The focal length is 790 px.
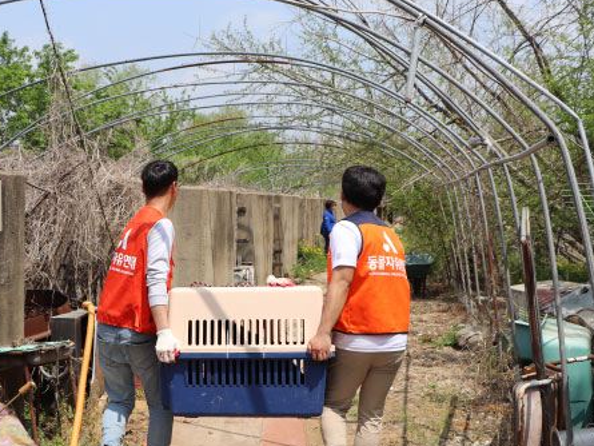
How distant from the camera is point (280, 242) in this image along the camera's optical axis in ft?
59.4

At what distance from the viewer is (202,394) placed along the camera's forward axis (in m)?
4.11

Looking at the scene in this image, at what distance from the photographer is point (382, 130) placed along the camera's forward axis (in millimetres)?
15278

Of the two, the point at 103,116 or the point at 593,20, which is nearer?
the point at 593,20

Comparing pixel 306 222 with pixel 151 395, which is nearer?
pixel 151 395

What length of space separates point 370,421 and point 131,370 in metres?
1.42

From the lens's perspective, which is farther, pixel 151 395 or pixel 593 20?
pixel 593 20

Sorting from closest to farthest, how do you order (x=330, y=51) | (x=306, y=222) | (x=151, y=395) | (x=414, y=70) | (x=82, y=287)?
(x=414, y=70) < (x=151, y=395) < (x=82, y=287) < (x=330, y=51) < (x=306, y=222)

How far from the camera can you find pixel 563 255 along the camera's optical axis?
11799 millimetres

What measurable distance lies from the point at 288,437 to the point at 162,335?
230 cm

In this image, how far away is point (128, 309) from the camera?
4.36 meters

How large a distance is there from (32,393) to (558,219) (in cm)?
753

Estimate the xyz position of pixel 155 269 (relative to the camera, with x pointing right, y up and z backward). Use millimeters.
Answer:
(-774, -252, -4291)

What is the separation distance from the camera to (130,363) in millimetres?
4490

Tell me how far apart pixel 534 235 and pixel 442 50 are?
318 centimetres

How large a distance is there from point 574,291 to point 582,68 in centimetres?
340

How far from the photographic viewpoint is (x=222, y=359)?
13.5 feet

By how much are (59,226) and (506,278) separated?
4.29m

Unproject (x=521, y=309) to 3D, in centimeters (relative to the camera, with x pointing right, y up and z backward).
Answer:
(218, -84, -795)

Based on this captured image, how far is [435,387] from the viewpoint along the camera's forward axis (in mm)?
7752

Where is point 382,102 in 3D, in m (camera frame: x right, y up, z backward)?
(1.48, 2.10, -14.07)

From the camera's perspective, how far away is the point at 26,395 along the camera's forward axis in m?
5.41

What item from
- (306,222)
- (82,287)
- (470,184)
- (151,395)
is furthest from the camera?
(306,222)
